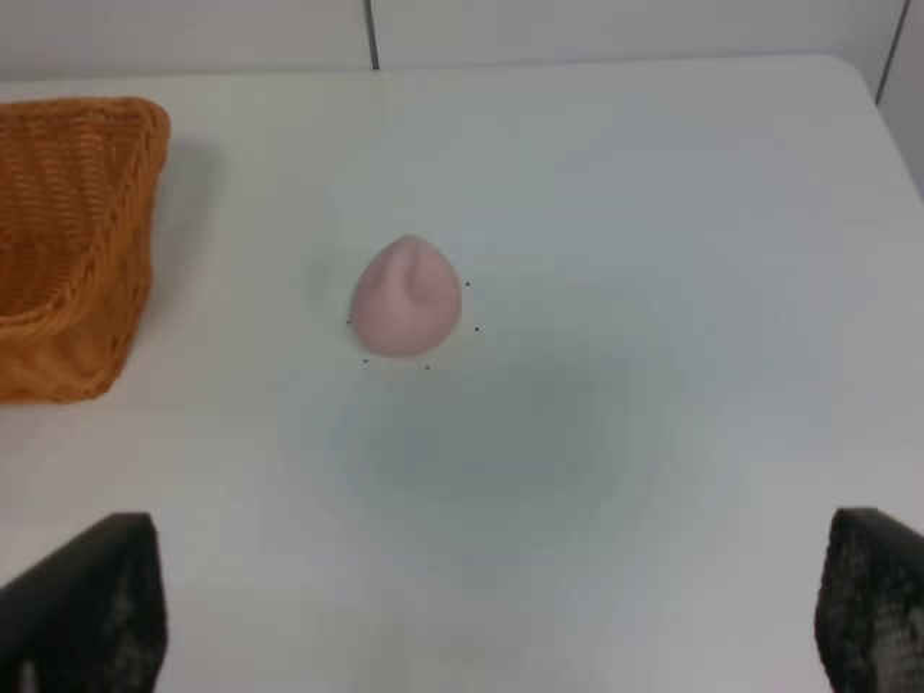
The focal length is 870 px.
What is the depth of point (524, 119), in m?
0.638
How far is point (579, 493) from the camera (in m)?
0.425
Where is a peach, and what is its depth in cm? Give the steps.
Location: (407, 296)
Edge pixels: (362, 345), (447, 260)
Apparent size = √((447 − 362)² + (345 − 260)²) = 120 px
Physical size ≈ 6.8 cm
Distance = focal length × physical size / apparent size = 870 × 6.8 / 120 = 49.3 cm
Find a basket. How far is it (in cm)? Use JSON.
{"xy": [65, 246], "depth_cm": 55.3}
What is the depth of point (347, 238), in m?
0.562
